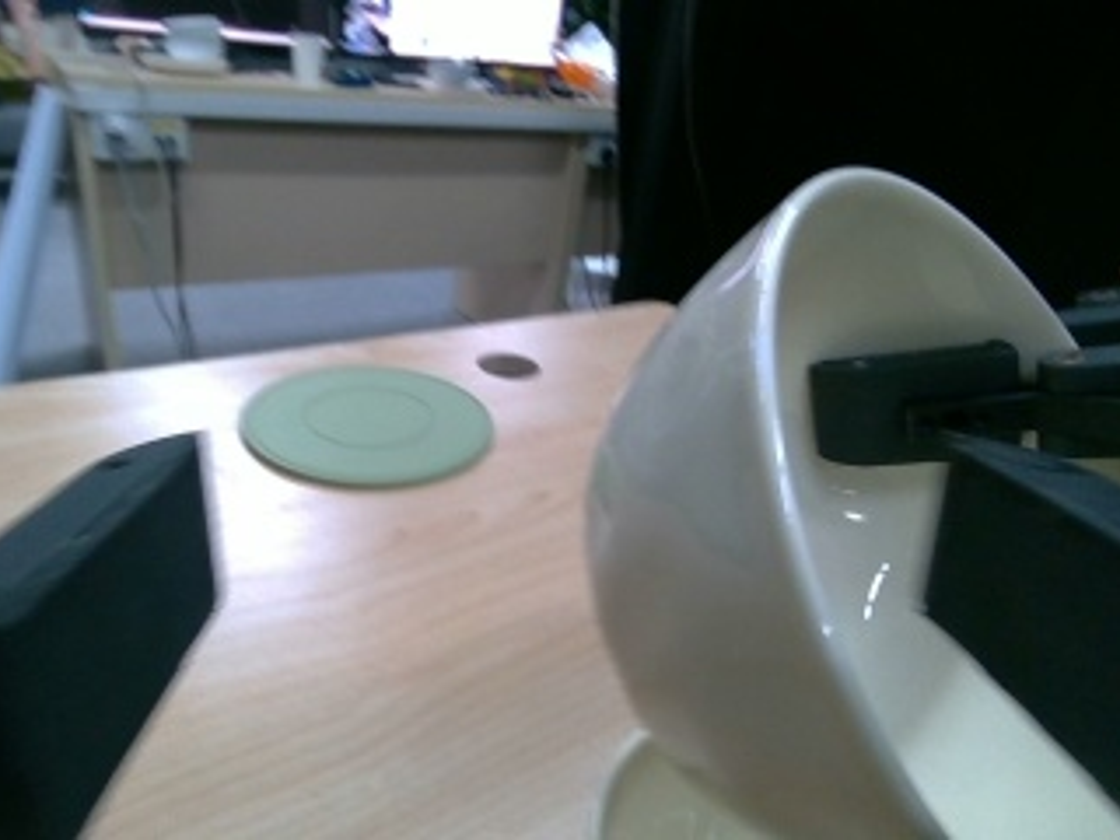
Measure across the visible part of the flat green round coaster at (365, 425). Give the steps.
Physical size ≈ 15.8 cm
Edge pixels: (239, 427), (491, 427)
Size in the image = 491 - 239 = 252 px
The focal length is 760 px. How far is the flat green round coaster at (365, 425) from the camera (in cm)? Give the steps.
Depth = focal length * physical size / size in the image = 760 * 15.8 / 252 = 47.7 cm
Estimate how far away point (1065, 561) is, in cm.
7.5
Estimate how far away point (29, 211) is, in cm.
158.7
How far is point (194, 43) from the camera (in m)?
1.57
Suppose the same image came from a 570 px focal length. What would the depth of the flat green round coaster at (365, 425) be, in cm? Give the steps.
Depth = focal length * physical size / size in the image = 570 * 15.8 / 252 = 35.7 cm
